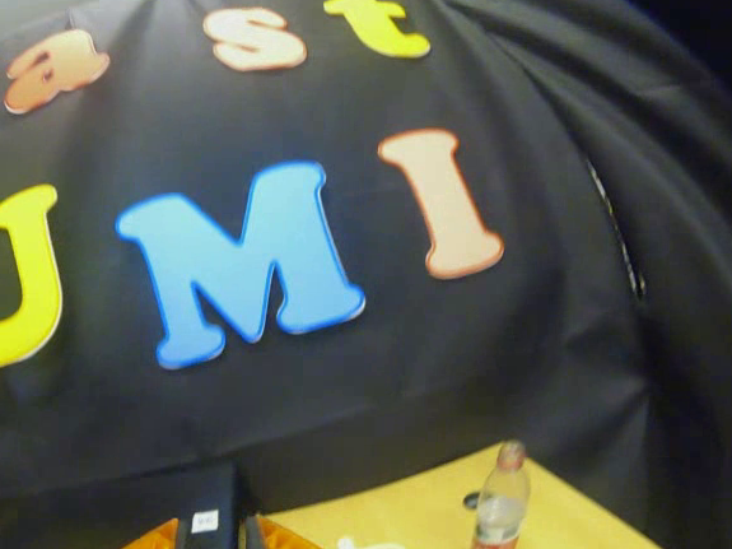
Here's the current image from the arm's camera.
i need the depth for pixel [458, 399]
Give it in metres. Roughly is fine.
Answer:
It's about 0.70 metres away.
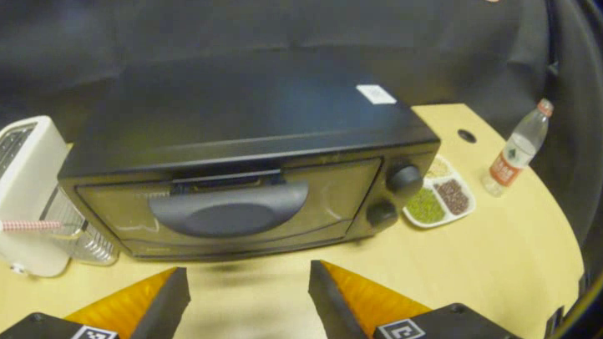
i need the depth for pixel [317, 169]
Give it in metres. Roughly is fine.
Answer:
It's about 0.19 metres away.
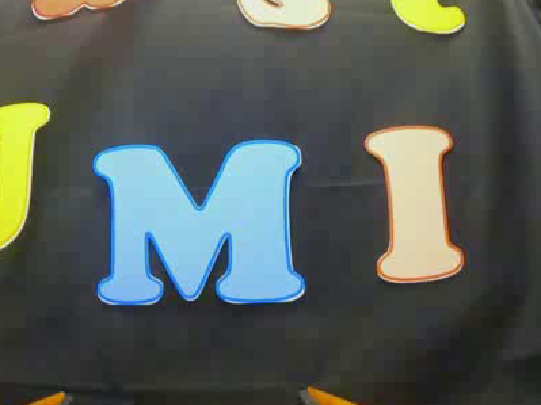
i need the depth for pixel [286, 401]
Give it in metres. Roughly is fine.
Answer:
It's about 0.67 metres away.
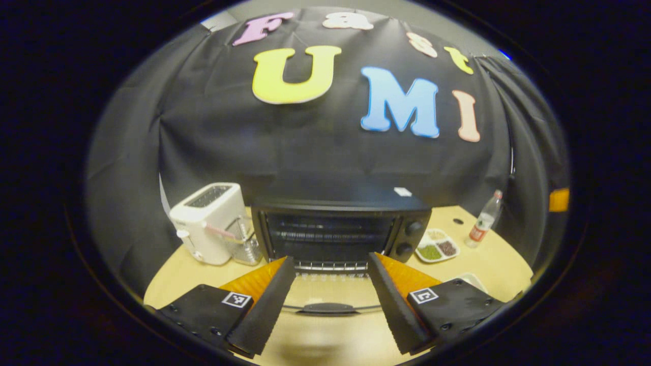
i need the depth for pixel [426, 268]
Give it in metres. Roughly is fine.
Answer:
It's about 0.31 metres away.
